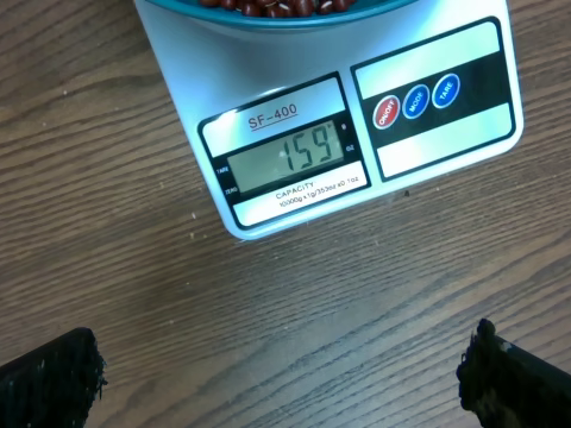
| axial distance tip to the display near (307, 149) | 4.1 in |
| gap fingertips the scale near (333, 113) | 4.6 in |
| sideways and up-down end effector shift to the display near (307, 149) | Right by 0.4 in / up by 0.8 in |
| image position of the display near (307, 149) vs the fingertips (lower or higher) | Higher |
